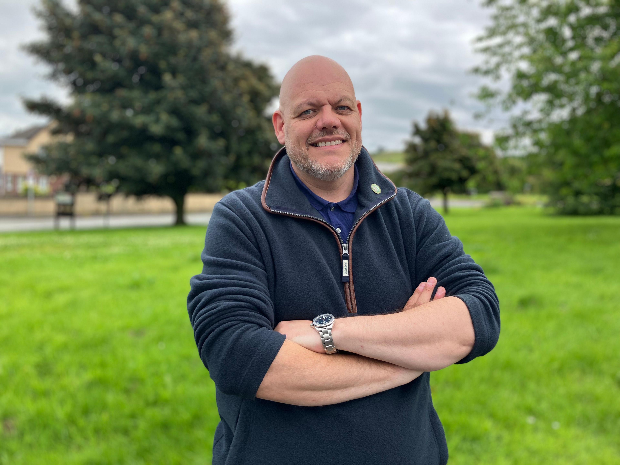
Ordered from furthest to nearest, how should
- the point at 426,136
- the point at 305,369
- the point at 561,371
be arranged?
the point at 426,136 → the point at 561,371 → the point at 305,369

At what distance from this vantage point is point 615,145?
39.0ft

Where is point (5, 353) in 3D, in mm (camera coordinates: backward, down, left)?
(-4770, 1310, 3295)

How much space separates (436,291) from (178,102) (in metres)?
20.1

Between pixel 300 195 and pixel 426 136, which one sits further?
pixel 426 136

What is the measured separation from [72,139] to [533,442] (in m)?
24.5

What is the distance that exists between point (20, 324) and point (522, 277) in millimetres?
7872

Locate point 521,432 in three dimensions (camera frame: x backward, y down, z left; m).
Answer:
(-3.47, 1.57, -1.66)

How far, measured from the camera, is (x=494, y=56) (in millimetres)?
14062

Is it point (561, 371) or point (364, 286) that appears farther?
point (561, 371)

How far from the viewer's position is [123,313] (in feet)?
19.9

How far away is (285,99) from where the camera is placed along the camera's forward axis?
6.07 ft

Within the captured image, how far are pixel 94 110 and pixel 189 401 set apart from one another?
18.8 meters

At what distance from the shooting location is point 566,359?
4562 mm

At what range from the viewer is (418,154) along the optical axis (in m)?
33.5

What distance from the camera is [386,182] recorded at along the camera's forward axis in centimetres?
201

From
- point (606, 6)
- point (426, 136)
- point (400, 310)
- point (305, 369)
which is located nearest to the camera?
point (305, 369)

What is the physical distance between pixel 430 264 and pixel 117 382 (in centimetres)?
350

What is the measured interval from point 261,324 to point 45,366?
12.9 feet

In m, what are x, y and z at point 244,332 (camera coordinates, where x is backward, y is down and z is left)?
(-1.59, 0.36, 0.24)

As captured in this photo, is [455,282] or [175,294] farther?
[175,294]

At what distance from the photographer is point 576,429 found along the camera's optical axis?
3.45m

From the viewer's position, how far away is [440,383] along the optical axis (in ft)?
13.8
